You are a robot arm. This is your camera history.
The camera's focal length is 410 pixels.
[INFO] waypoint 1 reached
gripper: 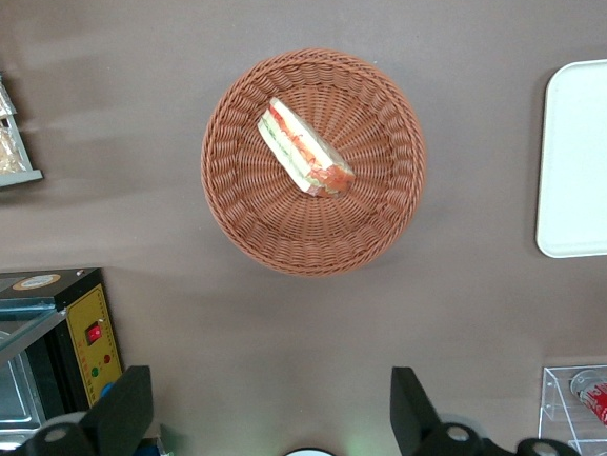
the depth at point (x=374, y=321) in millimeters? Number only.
643

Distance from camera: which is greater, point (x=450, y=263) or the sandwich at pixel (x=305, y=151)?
point (x=450, y=263)

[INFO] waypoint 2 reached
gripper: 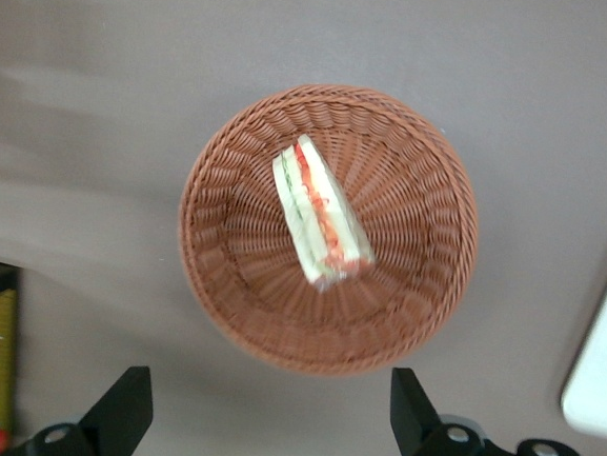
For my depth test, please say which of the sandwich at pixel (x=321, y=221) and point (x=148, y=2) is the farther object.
point (x=148, y=2)

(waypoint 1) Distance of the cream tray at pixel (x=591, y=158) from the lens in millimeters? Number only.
563

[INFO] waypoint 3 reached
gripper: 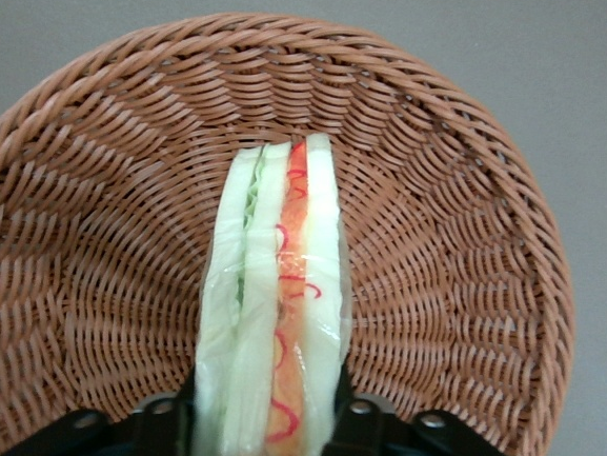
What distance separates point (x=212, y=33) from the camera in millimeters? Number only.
171

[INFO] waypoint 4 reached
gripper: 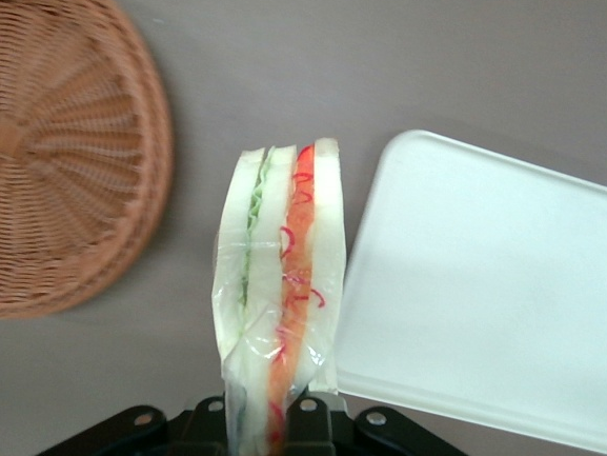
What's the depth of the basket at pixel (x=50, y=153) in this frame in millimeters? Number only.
355

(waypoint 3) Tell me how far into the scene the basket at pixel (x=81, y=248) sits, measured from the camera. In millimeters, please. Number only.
216

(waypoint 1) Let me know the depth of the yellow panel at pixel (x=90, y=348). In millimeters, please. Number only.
595

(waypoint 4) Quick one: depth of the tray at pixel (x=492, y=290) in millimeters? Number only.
405

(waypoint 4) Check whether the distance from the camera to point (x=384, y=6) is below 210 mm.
no

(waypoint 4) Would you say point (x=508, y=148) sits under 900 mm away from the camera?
yes

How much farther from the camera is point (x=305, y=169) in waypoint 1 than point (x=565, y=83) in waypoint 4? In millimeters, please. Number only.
89

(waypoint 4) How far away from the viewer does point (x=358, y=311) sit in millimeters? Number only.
403

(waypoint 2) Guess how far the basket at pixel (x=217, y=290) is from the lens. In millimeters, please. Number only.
439

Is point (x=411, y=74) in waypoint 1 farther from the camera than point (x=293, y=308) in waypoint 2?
yes

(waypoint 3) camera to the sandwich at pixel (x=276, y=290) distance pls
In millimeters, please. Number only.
141

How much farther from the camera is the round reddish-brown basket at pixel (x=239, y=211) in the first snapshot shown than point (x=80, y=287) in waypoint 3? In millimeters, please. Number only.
370

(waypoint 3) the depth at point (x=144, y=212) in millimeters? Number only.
215

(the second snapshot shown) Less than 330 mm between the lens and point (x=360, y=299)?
no

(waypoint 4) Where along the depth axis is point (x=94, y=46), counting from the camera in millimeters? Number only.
341

